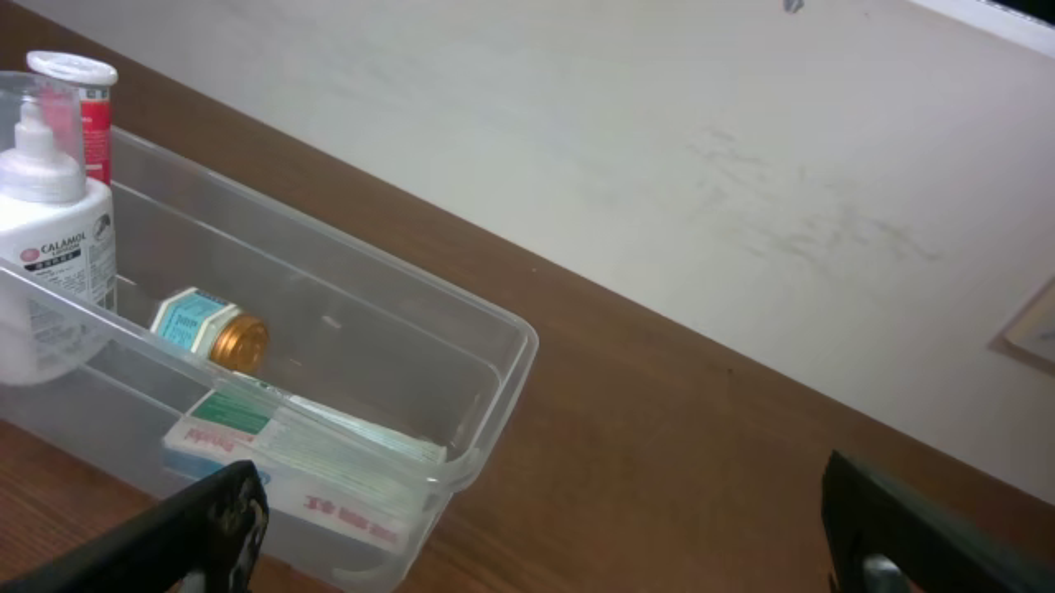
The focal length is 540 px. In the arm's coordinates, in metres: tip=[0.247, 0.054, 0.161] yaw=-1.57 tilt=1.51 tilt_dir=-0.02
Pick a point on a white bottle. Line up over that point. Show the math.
White bottle: at (56, 205)
Going straight down, the gripper lands: below the picture
Gap right in the picture ≈ -0.192 m
Gap up in the picture ≈ 0.154 m
Picture right, in the arm's axes = (cos(yaw), sin(yaw)) = (cos(-1.57), sin(-1.57)) = (0.001, -1.000)
Picture up, in the arm's axes = (-sin(yaw), cos(yaw)) = (1.000, 0.001)
Move = gap right × picture right + gap up × picture up = -0.192 × (0.001, -1.000) + 0.154 × (1.000, 0.001) = (0.154, 0.192) m
Target = tip + move = (0.247, 0.054) + (0.154, 0.192) = (0.401, 0.246) m
Distance to move = √(0.154² + 0.192²) = 0.246 m
Lined up already (within 0.02 m)? 0.246 ≥ 0.02, so no
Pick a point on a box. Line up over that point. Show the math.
Box: at (393, 348)
Going straight down, the gripper lands: below the picture
Gap right in the picture ≈ -0.037 m
Gap up in the picture ≈ 0.197 m
Picture right, in the arm's axes = (cos(yaw), sin(yaw)) = (cos(-1.57), sin(-1.57)) = (0.001, -1.000)
Picture up, in the arm's axes = (-sin(yaw), cos(yaw)) = (1.000, 0.001)
Move = gap right × picture right + gap up × picture up = -0.037 × (0.001, -1.000) + 0.197 × (1.000, 0.001) = (0.197, 0.037) m
Target = tip + move = (0.247, 0.054) + (0.197, 0.037) = (0.444, 0.091) m
Distance to move = √(0.197² + 0.037²) = 0.200 m
Lined up already (within 0.02 m)? 0.200 ≥ 0.02, so no
